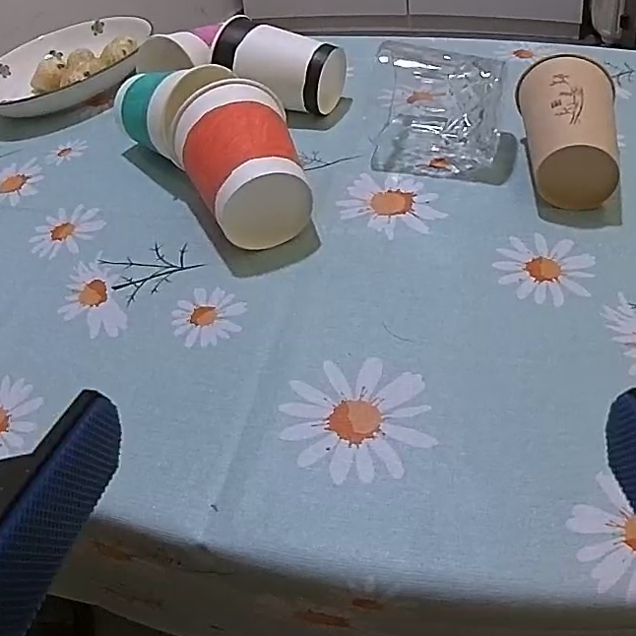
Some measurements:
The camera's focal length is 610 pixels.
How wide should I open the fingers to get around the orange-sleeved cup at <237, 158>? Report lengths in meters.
0.06

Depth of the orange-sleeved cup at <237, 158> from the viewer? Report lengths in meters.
0.32

